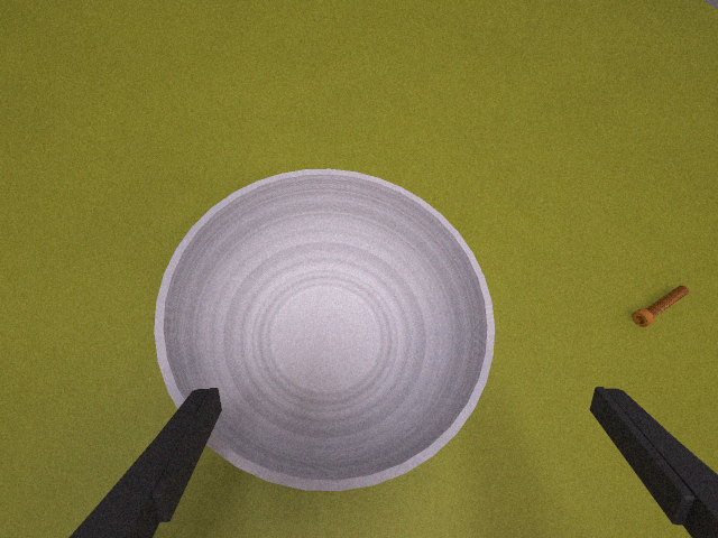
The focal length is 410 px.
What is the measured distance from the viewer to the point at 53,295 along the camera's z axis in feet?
0.63

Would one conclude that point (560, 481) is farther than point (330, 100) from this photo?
No

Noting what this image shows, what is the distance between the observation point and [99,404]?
0.569ft

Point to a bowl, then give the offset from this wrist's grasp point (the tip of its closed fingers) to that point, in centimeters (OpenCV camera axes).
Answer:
(327,328), offset (-2.8, -0.7, 8.5)

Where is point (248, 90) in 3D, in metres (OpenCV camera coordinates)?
(-0.072, -0.116, 0.265)

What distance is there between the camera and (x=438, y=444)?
0.14m

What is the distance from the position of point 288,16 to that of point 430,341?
0.863ft

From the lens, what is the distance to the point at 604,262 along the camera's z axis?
241mm

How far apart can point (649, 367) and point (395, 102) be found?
0.22 meters

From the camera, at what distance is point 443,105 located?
0.28 m

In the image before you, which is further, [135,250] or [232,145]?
[232,145]

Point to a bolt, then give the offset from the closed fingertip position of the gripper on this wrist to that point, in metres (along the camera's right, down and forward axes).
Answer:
(659, 306), offset (0.152, -0.015, 0.112)

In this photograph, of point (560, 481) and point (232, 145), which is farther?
point (232, 145)

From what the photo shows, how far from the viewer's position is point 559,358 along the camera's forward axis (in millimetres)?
210

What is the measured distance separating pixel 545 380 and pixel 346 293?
0.11m

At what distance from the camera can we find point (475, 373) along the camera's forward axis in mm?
154

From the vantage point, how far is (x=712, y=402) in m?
0.21

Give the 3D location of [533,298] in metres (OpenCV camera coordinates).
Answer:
(0.096, 0.016, 0.224)

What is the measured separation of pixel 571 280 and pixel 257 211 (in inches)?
6.95
